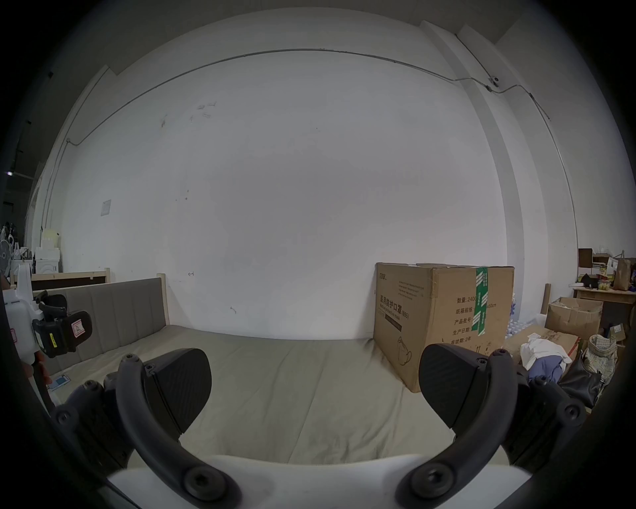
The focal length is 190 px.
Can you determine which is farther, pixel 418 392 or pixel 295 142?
pixel 295 142

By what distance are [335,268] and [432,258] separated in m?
0.70

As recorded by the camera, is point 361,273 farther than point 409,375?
Yes

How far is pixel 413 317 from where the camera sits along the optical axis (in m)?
0.66

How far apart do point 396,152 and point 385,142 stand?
0.355 ft

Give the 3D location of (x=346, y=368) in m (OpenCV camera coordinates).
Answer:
(0.131, 0.533, 0.773)

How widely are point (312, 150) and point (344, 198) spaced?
0.41 m

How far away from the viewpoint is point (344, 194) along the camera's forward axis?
3.811 feet

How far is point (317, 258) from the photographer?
1152mm

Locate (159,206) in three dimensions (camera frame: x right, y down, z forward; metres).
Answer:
(-1.257, -0.387, 1.109)

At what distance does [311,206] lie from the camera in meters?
1.15

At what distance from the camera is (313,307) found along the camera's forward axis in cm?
114.5

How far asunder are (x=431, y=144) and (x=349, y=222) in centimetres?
100.5

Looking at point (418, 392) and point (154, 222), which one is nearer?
point (418, 392)

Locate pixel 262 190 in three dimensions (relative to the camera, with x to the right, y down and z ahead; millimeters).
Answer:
(-365, -424, 1145)

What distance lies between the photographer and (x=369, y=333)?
1.15 m

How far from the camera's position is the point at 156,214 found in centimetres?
110.7

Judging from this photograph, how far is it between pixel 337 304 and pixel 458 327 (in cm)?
73.4

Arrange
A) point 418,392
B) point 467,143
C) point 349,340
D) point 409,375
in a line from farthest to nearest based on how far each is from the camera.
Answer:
point 467,143 → point 349,340 → point 409,375 → point 418,392

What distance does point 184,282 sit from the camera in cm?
111.3

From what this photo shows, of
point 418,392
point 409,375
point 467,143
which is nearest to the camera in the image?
point 418,392

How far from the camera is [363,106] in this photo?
1.17 metres

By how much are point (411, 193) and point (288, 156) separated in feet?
2.92
